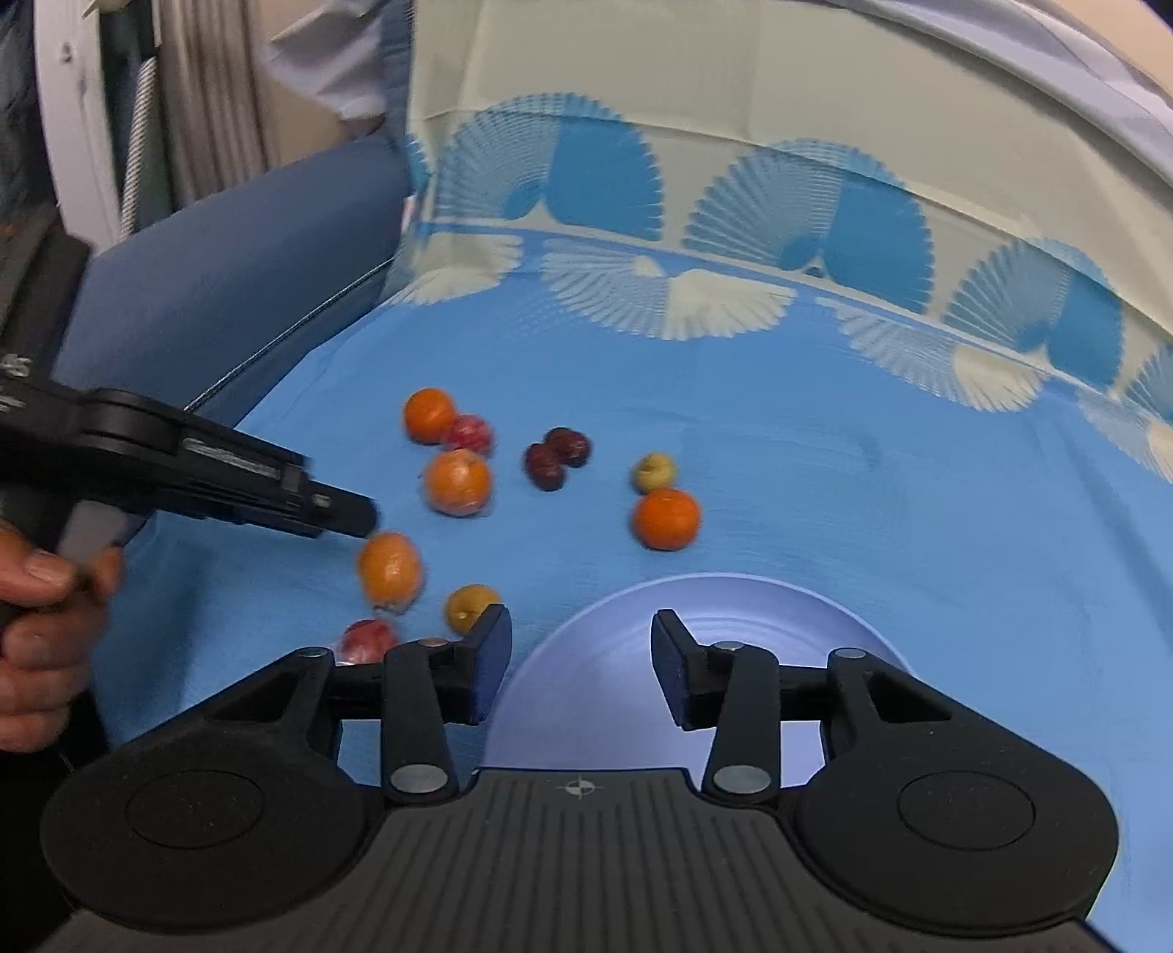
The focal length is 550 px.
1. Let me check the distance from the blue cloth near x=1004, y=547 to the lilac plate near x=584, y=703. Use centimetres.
29.8
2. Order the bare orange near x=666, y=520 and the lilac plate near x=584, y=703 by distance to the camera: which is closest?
lilac plate
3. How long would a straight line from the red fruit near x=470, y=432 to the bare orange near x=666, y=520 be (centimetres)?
13.8
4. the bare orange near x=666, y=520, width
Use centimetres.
3.9
